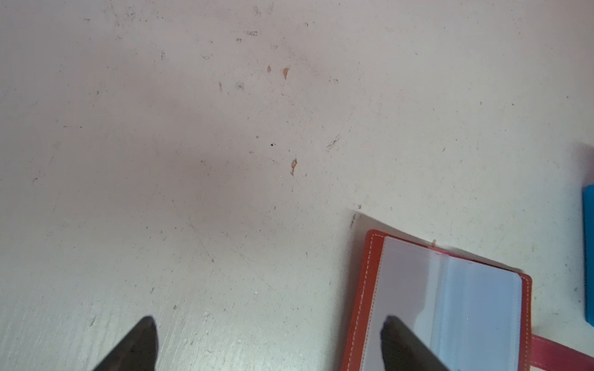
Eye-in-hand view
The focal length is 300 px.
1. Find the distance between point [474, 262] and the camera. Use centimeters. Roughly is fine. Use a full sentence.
From the lens, point [474, 262] is about 25 cm away.
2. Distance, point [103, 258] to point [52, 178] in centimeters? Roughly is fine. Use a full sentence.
Taking depth into account, point [103, 258] and point [52, 178] are 5 cm apart.
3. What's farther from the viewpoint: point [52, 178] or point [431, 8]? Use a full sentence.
Comparing point [52, 178] with point [431, 8], the object at greater depth is point [431, 8].
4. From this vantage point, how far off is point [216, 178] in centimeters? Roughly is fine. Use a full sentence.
The distance from the camera to point [216, 178] is 19 cm.
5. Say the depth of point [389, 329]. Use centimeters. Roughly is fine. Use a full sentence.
From the lens, point [389, 329] is about 10 cm away.
